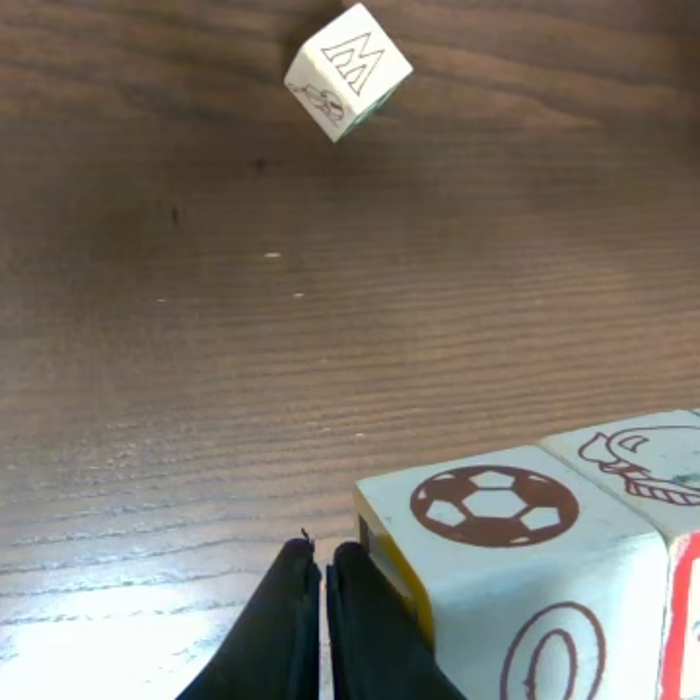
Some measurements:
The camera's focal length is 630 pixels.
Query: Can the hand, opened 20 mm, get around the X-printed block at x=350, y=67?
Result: No.
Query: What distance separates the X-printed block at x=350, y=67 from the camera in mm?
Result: Estimated at 218 mm.
